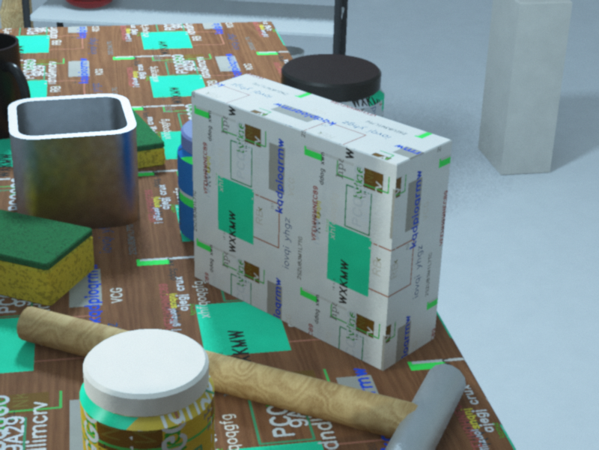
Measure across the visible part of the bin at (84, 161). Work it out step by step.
Actual span ≈ 10.4 cm
Edge pixels: (12, 166), (137, 159)
Span in the image = √((137 − 12)² + (166 − 159)²) = 125 px
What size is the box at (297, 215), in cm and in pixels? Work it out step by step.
Actual span ≈ 20.4 cm
Edge pixels: (193, 181), (440, 263)
Span in the image = √((440 − 193)² + (263 − 181)²) = 260 px
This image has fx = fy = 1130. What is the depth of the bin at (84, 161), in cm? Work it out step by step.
Depth = focal length × actual span ÷ span in the image = 1130 × 10.4 ÷ 125 = 94.0 cm
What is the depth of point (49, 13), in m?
2.475
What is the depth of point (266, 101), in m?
0.823
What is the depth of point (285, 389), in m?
0.735
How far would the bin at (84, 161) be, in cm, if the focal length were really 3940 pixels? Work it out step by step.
Depth = focal length × actual span ÷ span in the image = 3940 × 10.4 ÷ 125 = 327.8 cm
